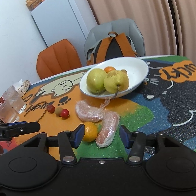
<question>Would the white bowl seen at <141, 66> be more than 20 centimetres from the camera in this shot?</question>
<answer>yes</answer>
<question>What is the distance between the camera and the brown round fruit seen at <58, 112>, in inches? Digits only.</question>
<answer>12.1</answer>
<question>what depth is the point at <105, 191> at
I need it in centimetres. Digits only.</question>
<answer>3.5</answer>
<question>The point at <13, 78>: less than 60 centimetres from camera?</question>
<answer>no</answer>
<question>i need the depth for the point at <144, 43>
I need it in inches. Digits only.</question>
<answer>24.6</answer>
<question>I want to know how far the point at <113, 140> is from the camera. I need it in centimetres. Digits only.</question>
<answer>20.3</answer>
